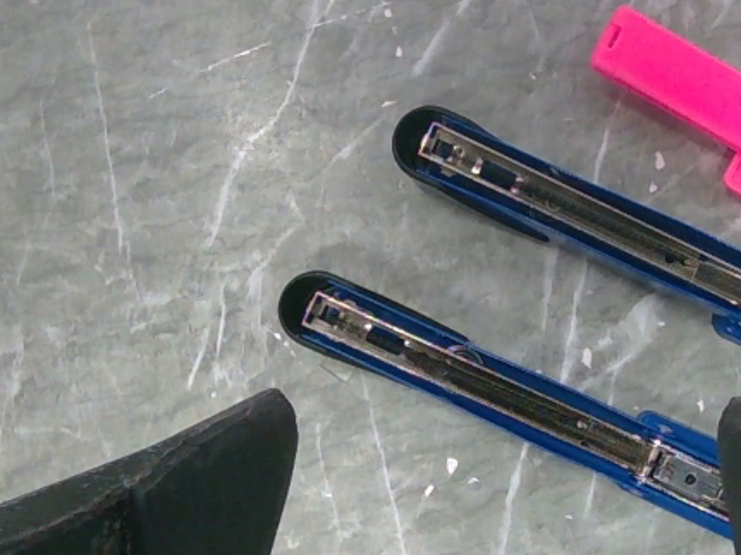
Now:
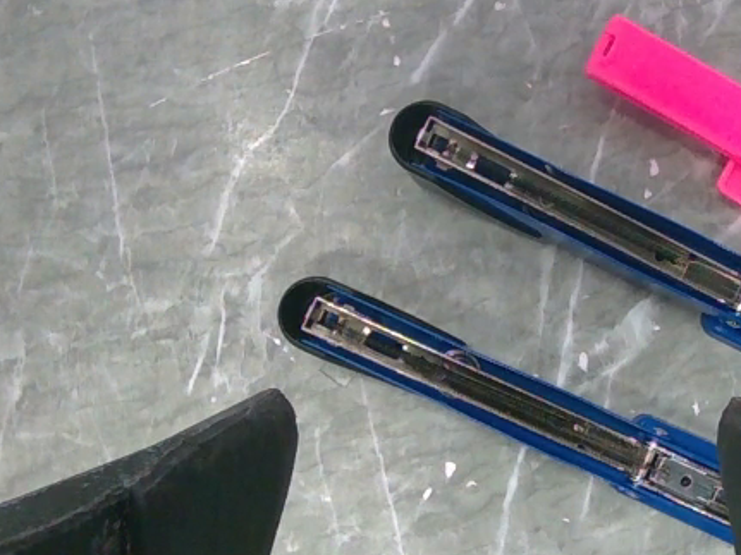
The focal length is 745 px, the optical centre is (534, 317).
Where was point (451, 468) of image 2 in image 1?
[453, 464]
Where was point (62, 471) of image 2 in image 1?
[62, 466]
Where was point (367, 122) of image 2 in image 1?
[368, 114]
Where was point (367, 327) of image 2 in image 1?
[368, 322]
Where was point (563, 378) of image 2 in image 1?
[566, 375]
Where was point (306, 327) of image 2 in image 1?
[307, 322]
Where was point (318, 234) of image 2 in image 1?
[319, 228]
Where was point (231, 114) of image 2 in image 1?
[230, 105]
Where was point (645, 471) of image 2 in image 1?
[649, 469]
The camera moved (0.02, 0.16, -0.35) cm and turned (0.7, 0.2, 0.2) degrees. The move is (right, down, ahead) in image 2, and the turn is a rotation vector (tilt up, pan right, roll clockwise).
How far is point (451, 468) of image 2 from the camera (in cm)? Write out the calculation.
Match in image 1: (453, 464)
Lens distortion: small
With the camera's turn undone = (453, 464) rotated by (-0.7, -0.2, -0.2) degrees = (451, 474)
Parallax in y = 474 - 468 = 6 px, too small to triangulate
Estimated depth: about 29.2 cm
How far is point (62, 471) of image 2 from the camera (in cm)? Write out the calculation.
Match in image 1: (62, 466)
Lens distortion: small
With the camera's turn undone = (62, 466) rotated by (-0.7, -0.2, -0.2) degrees = (58, 477)
Parallax in y = 477 - 471 = 6 px, too small to triangulate
Estimated depth: about 28.5 cm
